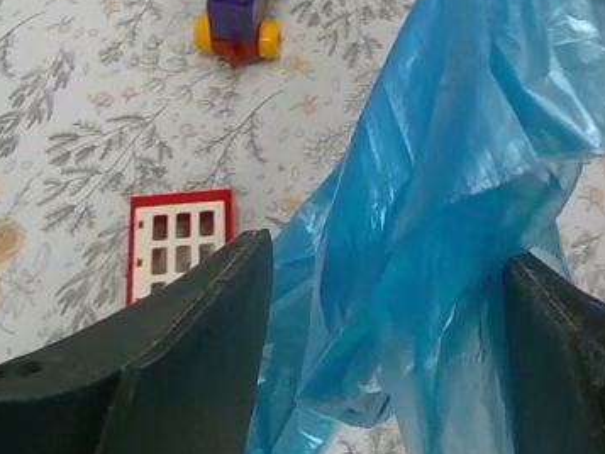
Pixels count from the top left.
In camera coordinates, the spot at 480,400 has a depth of 0.139 metres.
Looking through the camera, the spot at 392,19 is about 0.517 metres away.
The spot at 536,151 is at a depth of 0.117 metres.
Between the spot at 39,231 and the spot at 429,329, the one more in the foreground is the spot at 429,329.
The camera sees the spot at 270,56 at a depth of 0.500 metres.
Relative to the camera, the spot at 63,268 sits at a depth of 0.457 metres.
